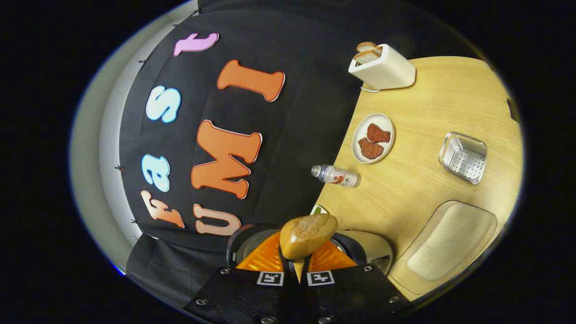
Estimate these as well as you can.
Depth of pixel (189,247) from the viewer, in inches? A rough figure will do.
Maybe 31 inches.
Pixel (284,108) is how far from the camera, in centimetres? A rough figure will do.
About 66 centimetres.
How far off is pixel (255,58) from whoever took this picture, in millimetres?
About 555 millimetres.
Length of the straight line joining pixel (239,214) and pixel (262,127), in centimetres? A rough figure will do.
Best guess: 55 centimetres.
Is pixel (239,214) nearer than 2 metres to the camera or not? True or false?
True.
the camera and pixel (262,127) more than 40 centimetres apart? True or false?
True.
